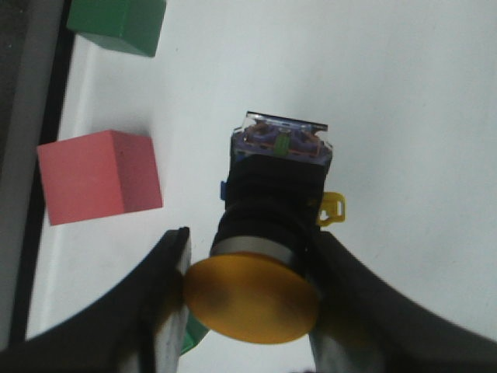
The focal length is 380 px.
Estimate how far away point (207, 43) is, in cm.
31.4
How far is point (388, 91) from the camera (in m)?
0.279
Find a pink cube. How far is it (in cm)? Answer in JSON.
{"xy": [101, 174], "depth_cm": 26.4}
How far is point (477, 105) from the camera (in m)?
0.265
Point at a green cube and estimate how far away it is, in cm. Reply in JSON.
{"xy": [126, 26], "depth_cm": 27.9}
